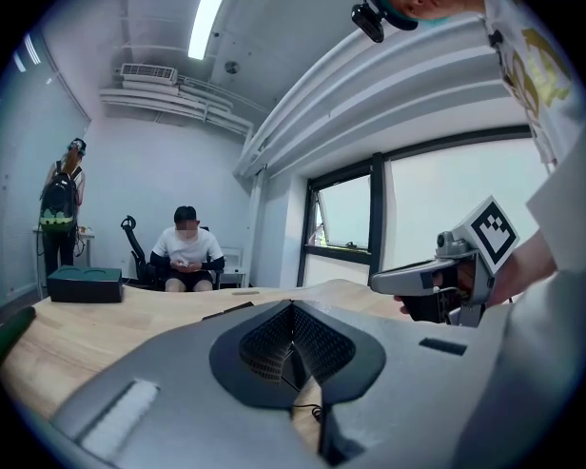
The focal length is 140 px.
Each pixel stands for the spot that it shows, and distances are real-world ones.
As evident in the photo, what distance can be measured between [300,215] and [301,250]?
42.4cm

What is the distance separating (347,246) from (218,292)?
1.333m

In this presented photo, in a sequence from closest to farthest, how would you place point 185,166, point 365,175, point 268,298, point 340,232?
point 268,298, point 365,175, point 340,232, point 185,166

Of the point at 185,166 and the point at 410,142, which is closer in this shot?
the point at 410,142

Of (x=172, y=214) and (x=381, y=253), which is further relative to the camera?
(x=172, y=214)

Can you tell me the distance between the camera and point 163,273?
950 millimetres

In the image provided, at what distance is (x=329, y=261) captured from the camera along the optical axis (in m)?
1.452

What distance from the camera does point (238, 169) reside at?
2063mm

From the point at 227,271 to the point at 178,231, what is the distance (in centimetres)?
105.1

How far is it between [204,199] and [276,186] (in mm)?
1165

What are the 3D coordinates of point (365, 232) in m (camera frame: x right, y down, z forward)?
(0.711, -0.016, 1.314)

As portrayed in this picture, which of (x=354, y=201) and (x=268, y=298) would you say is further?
(x=354, y=201)

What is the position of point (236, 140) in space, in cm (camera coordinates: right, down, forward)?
(-102.1, -168.9, 219.8)

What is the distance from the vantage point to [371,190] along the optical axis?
3.473 feet

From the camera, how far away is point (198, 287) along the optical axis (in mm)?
980

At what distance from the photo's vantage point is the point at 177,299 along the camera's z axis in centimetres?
38.2

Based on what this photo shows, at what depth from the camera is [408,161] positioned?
33.98 inches

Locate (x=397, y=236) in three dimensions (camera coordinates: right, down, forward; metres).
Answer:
(0.790, 0.018, 0.950)

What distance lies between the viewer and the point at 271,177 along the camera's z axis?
7.076ft

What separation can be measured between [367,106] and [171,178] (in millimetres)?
2554

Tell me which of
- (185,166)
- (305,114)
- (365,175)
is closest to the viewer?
(305,114)

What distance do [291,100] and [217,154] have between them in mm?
1808

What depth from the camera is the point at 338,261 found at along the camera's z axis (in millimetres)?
1362
